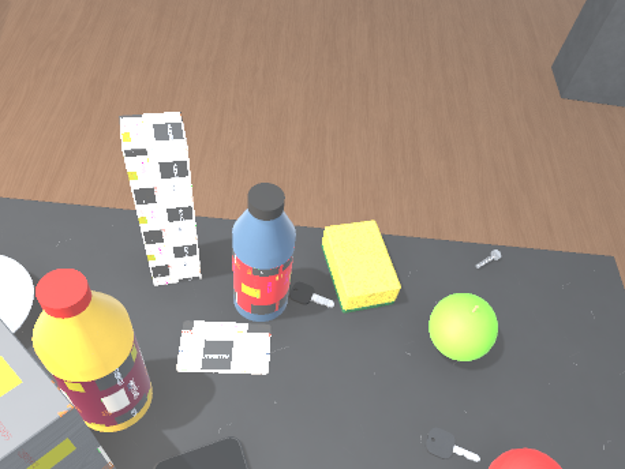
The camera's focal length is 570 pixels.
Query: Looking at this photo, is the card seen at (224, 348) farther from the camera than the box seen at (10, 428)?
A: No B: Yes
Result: B: Yes
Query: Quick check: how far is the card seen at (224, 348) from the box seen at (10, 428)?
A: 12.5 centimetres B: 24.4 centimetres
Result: B: 24.4 centimetres
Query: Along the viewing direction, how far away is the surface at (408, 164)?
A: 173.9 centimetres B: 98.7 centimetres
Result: A: 173.9 centimetres
